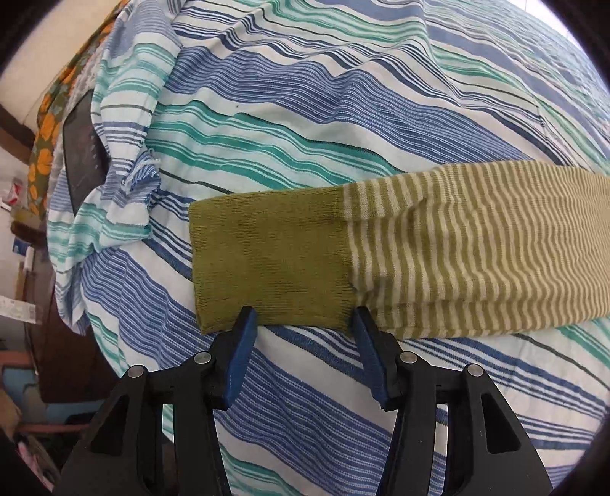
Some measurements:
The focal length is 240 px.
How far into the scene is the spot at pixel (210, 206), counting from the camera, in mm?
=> 120 mm
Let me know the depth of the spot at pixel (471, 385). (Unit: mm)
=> 52 mm
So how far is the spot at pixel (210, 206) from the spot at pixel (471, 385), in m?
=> 0.142 m
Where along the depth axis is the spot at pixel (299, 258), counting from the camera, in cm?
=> 11.1 cm
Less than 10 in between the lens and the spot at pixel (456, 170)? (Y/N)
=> Y
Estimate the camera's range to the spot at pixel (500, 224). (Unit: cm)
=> 9.2 cm
